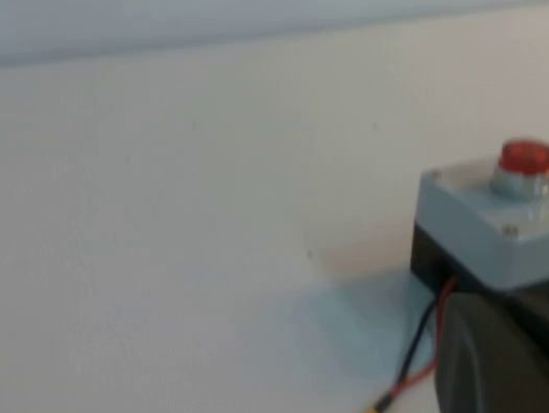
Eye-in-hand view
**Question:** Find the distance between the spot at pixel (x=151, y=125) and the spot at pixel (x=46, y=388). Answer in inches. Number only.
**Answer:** 11.6

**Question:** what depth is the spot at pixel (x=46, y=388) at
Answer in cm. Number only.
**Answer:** 31.9

